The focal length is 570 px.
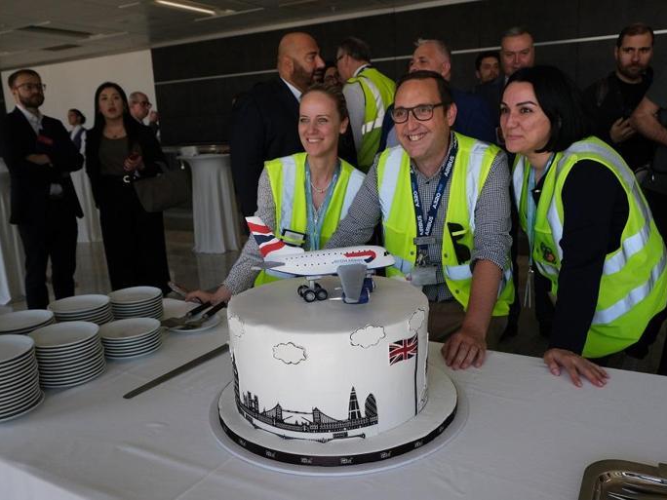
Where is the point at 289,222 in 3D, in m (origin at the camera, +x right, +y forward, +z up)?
(-0.15, 1.98, 0.09)

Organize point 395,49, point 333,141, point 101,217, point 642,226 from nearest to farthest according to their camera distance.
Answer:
point 642,226 < point 333,141 < point 101,217 < point 395,49

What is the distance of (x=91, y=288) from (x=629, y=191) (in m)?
4.45

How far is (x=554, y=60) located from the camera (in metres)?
8.21

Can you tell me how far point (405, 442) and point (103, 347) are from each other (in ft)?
2.65

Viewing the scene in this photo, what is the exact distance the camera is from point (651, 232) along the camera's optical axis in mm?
1590

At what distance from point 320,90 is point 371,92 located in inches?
49.6

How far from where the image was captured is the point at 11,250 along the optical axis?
461 centimetres

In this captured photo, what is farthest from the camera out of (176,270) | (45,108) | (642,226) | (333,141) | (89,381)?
(45,108)

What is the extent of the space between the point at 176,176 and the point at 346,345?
3.31 meters

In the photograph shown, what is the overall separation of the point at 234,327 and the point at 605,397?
28.6 inches

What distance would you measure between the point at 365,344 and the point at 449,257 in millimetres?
931

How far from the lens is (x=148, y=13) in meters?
9.38

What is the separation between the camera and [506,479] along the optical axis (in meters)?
0.87

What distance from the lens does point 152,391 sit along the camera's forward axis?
47.9 inches

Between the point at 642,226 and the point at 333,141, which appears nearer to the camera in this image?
the point at 642,226

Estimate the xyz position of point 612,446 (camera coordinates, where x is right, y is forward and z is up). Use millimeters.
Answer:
(466, 941, -328)

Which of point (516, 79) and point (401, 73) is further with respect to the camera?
point (401, 73)

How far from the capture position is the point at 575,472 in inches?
34.7

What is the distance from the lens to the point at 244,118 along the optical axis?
2.83 m

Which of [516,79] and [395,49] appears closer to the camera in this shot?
[516,79]

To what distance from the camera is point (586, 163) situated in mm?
1462

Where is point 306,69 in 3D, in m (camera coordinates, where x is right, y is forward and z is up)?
(-0.13, 2.85, 0.90)
